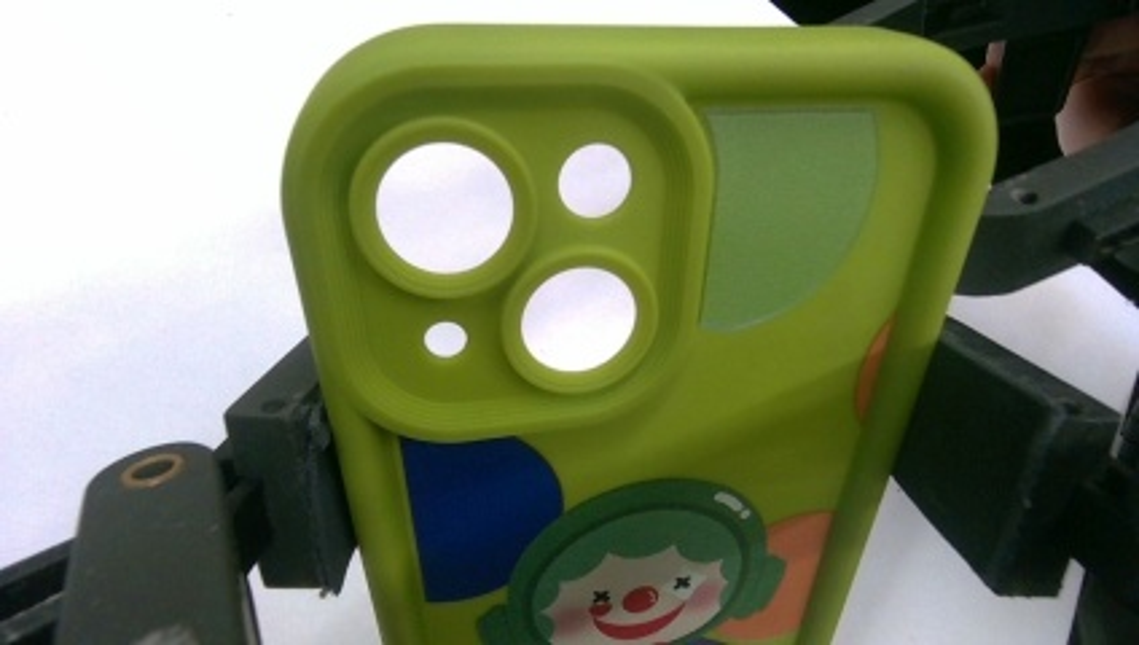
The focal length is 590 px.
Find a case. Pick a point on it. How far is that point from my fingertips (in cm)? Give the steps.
Where the fingertips would meet: pixel (621, 333), depth ≈ 11.2 cm
Case: pixel (646, 404), depth ≈ 6.7 cm
Ahead = object depth − fingertip depth = 6.7 − 11.2 = -4.5 cm
Right of the fingertips ≈ -0.1 cm
Down from the fingertips ≈ 0.7 cm
Distance = √(ahead² + right² + down²) = √((-4.5)² + (-0.1)² + 0.7²) = 4.6 cm
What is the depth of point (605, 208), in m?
0.285
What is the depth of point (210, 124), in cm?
23.6
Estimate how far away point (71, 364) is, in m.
0.177
